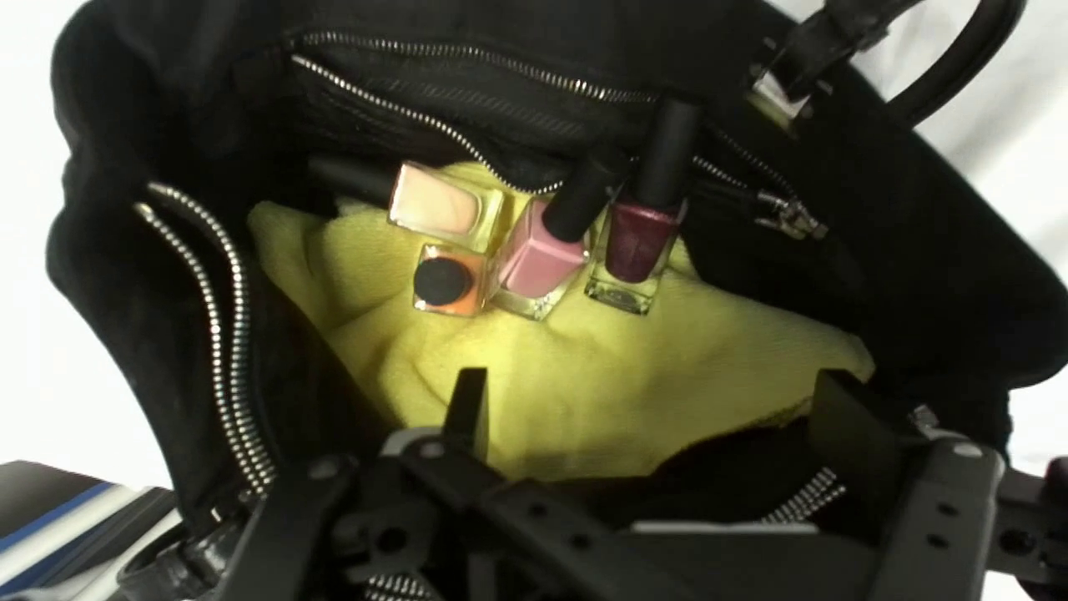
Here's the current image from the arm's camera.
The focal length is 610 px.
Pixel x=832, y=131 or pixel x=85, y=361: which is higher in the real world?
pixel x=832, y=131
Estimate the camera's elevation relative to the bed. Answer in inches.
10.9 in
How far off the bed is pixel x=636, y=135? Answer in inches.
2.0 in
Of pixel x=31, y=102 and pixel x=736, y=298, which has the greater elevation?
pixel x=736, y=298
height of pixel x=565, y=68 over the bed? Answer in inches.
2.4 in
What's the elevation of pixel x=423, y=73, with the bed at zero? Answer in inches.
2.4 in
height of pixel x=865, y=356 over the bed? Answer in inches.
2.4 in
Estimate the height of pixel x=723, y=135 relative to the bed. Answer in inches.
2.2 in
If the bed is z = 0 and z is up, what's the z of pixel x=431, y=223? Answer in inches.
1.9 in
